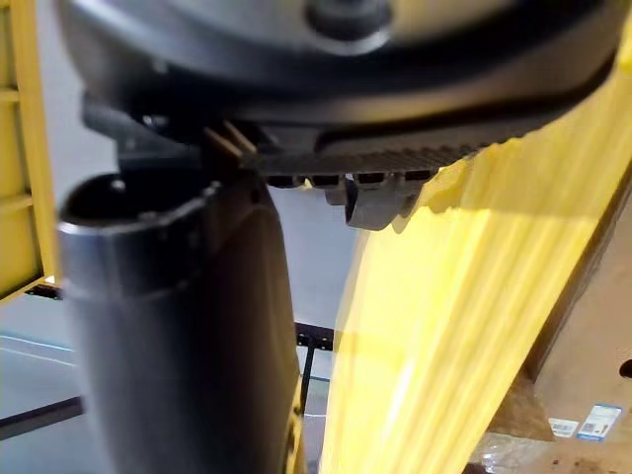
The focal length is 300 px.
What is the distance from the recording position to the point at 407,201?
0.119m

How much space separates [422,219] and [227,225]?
114mm

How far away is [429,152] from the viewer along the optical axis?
2.64 inches

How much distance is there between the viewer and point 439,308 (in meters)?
0.121

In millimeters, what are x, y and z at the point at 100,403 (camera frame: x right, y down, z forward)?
(-34, 24, 45)

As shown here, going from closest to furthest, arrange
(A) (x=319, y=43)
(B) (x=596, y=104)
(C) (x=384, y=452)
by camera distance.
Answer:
(A) (x=319, y=43) → (B) (x=596, y=104) → (C) (x=384, y=452)

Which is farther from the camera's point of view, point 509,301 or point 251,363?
point 509,301

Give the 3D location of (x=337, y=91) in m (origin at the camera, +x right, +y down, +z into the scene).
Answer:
(0.002, -0.024, 0.048)

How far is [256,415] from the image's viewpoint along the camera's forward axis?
6.0 cm

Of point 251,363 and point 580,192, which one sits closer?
point 251,363

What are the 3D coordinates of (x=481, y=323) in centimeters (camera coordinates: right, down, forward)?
(6.2, 3.2, 11.9)

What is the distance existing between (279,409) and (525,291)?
0.319 feet

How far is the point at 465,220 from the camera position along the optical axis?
10.7 cm

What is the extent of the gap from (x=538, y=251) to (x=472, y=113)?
7.5cm

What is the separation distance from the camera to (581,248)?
10.3cm

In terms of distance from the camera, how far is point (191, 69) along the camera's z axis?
4.5cm

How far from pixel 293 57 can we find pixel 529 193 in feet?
0.294

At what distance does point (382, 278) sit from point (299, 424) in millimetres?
137

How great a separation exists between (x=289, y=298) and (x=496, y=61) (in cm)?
6.4

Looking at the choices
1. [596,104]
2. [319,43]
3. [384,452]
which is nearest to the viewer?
[319,43]

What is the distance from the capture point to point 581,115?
0.284 feet

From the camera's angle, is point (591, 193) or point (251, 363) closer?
point (251, 363)

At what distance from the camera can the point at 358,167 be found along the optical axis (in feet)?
0.243
